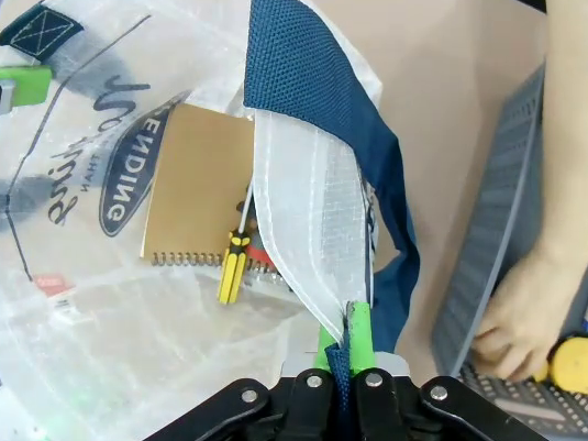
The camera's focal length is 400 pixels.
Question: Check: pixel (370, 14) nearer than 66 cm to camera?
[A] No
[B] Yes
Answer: [B] Yes

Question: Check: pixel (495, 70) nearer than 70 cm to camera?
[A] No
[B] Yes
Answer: [B] Yes

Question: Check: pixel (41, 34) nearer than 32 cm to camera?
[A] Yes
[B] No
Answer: [A] Yes

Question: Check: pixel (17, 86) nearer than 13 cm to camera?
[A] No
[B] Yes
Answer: [A] No

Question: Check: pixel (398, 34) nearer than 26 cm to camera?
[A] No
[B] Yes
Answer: [A] No

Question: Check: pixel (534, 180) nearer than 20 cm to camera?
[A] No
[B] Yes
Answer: [A] No

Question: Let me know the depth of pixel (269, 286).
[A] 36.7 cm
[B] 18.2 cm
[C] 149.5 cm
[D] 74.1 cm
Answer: [A] 36.7 cm

